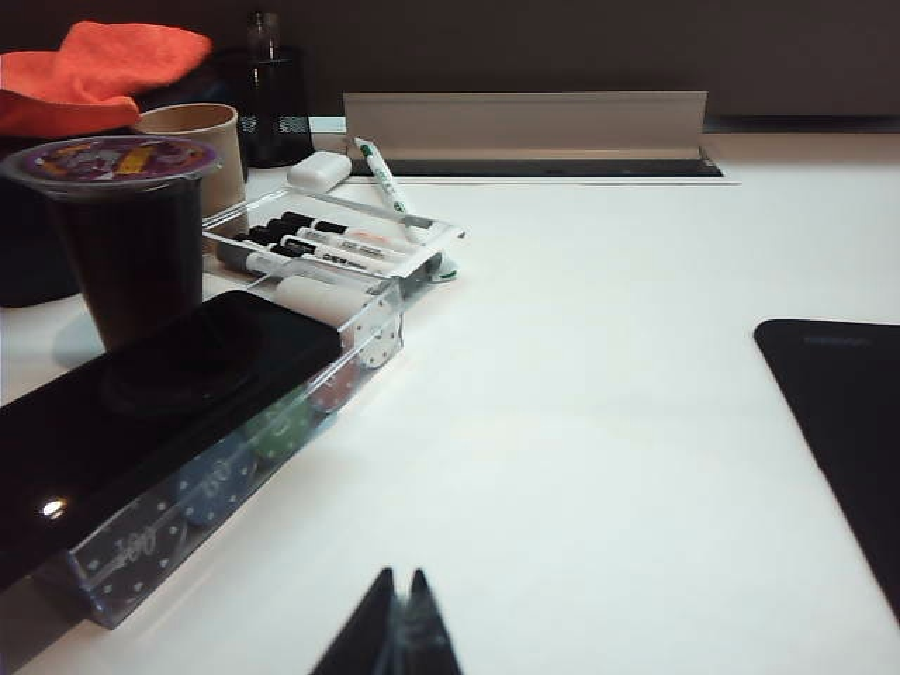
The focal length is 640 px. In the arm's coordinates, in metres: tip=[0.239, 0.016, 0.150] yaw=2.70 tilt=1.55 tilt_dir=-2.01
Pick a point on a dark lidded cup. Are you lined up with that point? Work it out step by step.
Dark lidded cup: pixel (128, 239)
Spot straight below the gripper: below the image
Error right in the image ≈ -0.148 m
Error up in the image ≈ 0.212 m
Image right, in the arm's axes = (cos(yaw), sin(yaw)) = (cos(2.70), sin(2.70)) = (-0.904, 0.427)
Image up, in the arm's axes = (-sin(yaw), cos(yaw)) = (-0.427, -0.904)
Move = error right × image right + error up × image up = -0.148 × (-0.904, 0.427) + 0.212 × (-0.427, -0.904) = (0.043, -0.255) m
New position = tip + move = (0.239, 0.016) + (0.043, -0.255) = (0.282, -0.239) m
Length of the move = √(0.043² + (-0.255)²) = 0.259 m
Lined up (within 0.02 m)? 0.259 ≥ 0.02, so no
